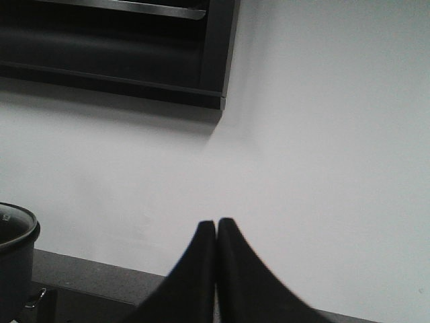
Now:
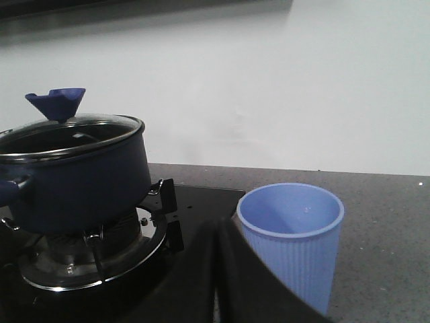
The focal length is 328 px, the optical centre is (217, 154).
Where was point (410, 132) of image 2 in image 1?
[295, 262]
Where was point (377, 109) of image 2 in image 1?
[271, 236]
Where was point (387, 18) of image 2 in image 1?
[286, 163]
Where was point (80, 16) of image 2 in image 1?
[1, 84]
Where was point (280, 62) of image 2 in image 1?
[195, 177]
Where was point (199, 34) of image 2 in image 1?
[124, 134]
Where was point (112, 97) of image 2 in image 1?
[11, 170]
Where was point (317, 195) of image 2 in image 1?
out of view
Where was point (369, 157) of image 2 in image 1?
hidden
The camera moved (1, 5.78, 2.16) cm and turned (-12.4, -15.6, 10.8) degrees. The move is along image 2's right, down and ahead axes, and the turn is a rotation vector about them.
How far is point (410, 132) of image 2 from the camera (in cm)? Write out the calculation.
In image 1: (295, 262)
Lens distortion: small
Without the rotation = (295, 262) rotated by (12.4, 15.6, -10.8) degrees = (407, 169)
Shift in y = 169 - 132 = 37 px
Pixels from centre = 169 - 154 = 15 px
Depth = (focal length * move down - pixels from centre * move ahead) / shift = (328 * 5.78 - 15 * 2.16) / 37 = (1895.84 - 32.4) / 37 = 1863.44 / 37 = 50.4 cm
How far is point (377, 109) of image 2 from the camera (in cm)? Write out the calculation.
In image 1: (271, 236)
Lens distortion: small
Without the rotation = (271, 236) rotated by (12.4, 15.6, -10.8) degrees = (375, 146)
Shift in y = 146 - 109 = 37 px
Pixels from centre = 146 - 154 = -8 px
Depth = (focal length * move down - pixels from centre * move ahead) / shift = (328 * 5.78 - (-8) * 2.16) / 37 = (1895.84 - (-17.28)) / 37 = 1913.12 / 37 = 51.7 cm
